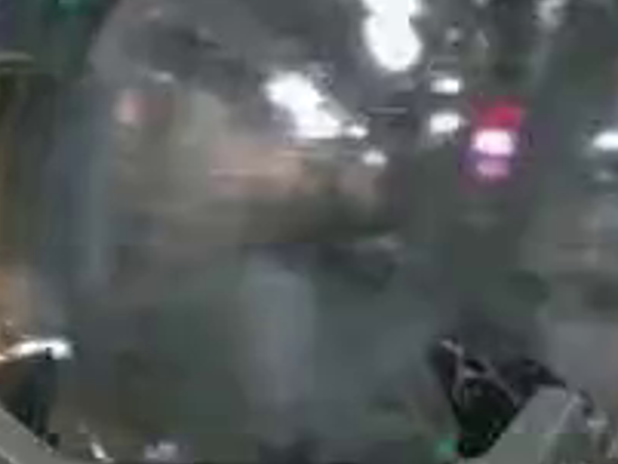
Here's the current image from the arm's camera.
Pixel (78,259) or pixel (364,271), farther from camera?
pixel (78,259)
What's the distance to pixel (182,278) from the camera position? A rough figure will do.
556 mm
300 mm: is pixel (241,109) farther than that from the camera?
yes
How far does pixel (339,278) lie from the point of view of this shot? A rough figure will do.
512 mm
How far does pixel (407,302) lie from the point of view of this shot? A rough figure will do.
494 mm
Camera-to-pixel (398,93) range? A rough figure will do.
489 mm
